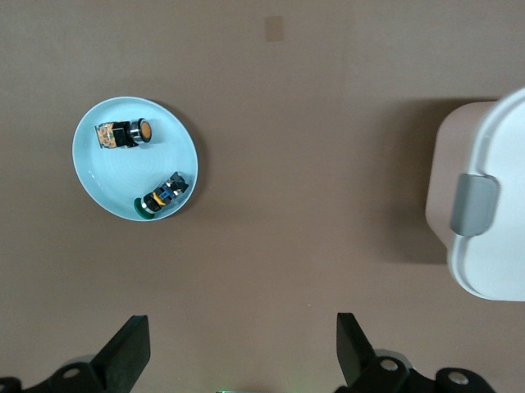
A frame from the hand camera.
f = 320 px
Is the light blue plate at (119, 175) beyond where the jaws end up after a 20 cm advance along their pointing direction? Yes
Sideways, where's the light blue plate at (119, 175) compared to the fingertips in cm? Answer in a sentence. The off-center distance of the light blue plate at (119, 175) from the gripper centerline is 21 cm left.
Up-down offset from the TCP line to the light blue plate at (119, 175), per the wrist camera in cm? Answer in a sentence. To line the gripper up with the light blue plate at (119, 175) in its own frame, it must move 7 cm up.
